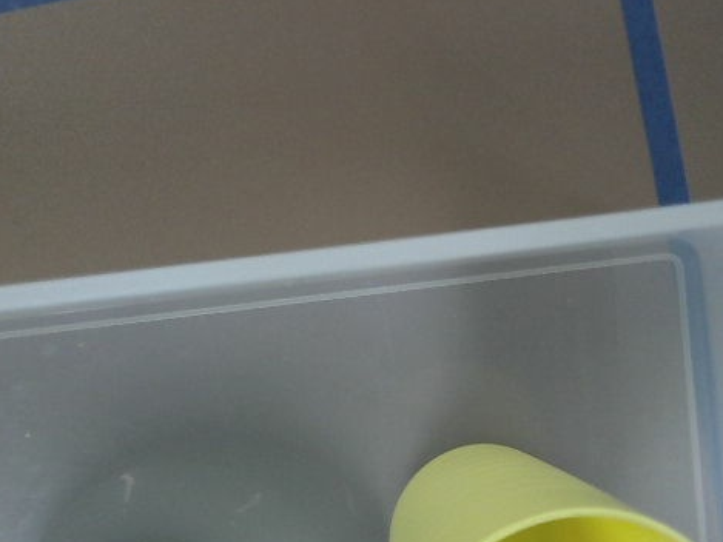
Q: Is the spot at pixel 699,116 at less than 20 inches from the camera?
A: yes
Q: Between the spot at pixel 470,185 and the spot at pixel 113,120, what's the distance? I need it in inches.
A: 4.4
Q: how far away is the spot at pixel 136,20 from the camera in this shot
I need it in inches.
A: 8.8
